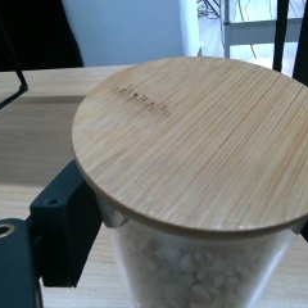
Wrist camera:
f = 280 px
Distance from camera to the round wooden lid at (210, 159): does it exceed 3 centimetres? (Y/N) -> Y
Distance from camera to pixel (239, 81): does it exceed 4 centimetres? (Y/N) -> Y
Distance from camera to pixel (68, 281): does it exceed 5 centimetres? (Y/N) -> Y
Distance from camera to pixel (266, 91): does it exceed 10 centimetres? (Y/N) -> N
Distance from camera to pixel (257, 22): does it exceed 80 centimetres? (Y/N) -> Y
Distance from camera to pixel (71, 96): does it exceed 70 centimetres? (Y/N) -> N
